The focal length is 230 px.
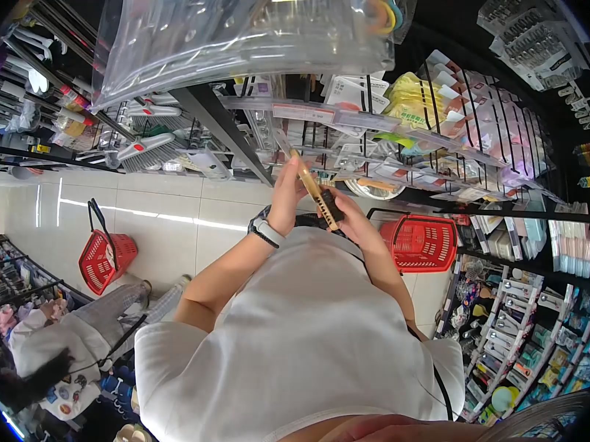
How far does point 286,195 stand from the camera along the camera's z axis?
35.9cm

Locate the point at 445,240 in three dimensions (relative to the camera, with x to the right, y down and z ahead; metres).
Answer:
(1.003, 0.133, 1.268)

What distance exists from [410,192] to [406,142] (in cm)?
89.3

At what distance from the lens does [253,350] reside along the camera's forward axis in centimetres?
18.9

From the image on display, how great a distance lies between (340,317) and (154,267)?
1.78m

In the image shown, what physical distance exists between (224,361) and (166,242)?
1644 millimetres

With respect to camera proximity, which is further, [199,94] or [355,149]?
[199,94]

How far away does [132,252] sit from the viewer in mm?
1406

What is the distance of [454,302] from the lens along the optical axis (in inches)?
57.85

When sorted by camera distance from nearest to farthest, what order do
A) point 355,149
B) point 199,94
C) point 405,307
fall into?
point 405,307, point 355,149, point 199,94

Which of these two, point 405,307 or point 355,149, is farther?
point 355,149

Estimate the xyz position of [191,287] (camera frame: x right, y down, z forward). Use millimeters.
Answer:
(-175, 114, 344)

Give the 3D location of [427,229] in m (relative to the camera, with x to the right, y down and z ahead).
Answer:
(0.979, 0.067, 1.480)

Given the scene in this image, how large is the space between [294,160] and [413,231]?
149.5 centimetres

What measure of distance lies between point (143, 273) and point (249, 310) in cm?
184.1

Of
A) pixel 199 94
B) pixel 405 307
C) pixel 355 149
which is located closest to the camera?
pixel 405 307

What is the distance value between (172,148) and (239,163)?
59.6 cm

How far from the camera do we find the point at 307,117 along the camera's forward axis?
1.070 ft

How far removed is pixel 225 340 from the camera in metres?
0.20

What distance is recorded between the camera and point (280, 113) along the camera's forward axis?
0.33 meters

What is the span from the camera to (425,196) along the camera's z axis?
129.4 centimetres

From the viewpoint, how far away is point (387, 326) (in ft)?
0.77
